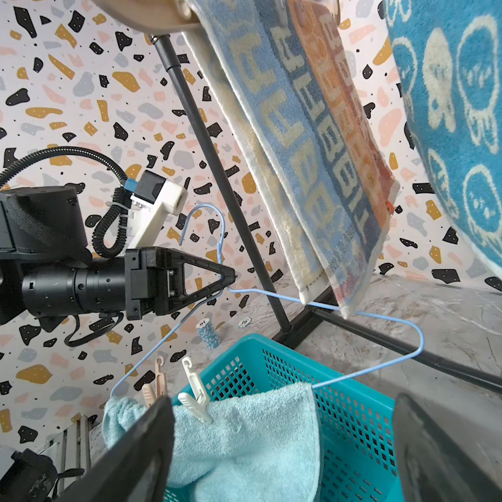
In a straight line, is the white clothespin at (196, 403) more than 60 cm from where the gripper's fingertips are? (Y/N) N
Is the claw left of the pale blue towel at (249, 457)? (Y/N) N
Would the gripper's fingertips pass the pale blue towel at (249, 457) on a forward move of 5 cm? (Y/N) N
